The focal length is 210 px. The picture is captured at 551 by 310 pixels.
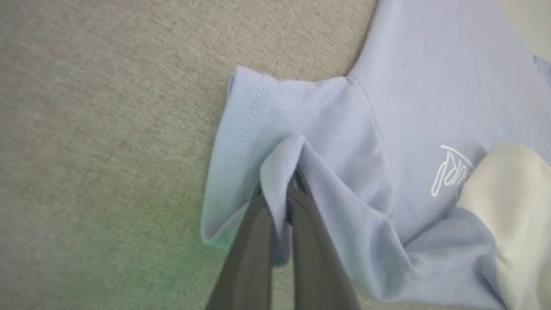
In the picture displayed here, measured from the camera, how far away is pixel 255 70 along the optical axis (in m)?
0.101

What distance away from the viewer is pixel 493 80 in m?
0.191

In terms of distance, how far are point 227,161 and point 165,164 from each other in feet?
0.085

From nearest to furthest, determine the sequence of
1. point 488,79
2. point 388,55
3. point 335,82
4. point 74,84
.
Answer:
point 74,84 < point 335,82 < point 388,55 < point 488,79

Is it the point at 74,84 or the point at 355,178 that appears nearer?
the point at 74,84

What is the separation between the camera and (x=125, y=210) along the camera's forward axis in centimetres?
8.2

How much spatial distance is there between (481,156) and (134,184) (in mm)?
241

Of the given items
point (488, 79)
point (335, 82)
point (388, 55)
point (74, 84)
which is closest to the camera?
point (74, 84)

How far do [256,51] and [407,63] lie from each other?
0.111m

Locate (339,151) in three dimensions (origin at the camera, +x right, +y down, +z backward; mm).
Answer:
(36, 3, -116)

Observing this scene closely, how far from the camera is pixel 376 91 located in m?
0.129

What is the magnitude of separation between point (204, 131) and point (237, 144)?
1.6 centimetres

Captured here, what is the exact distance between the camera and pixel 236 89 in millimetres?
95

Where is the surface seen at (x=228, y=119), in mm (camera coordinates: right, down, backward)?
(-21, -12, -94)

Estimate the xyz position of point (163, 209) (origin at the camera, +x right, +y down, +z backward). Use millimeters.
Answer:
(-46, 26, -87)

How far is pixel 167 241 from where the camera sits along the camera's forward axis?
0.087 m

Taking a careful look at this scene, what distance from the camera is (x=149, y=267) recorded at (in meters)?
0.085

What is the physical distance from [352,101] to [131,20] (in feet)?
0.365

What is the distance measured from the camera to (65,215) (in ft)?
0.248

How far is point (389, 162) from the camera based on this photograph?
0.130 m

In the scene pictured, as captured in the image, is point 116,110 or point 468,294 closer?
point 116,110

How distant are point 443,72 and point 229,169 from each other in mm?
181

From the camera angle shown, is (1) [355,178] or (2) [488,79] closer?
(1) [355,178]
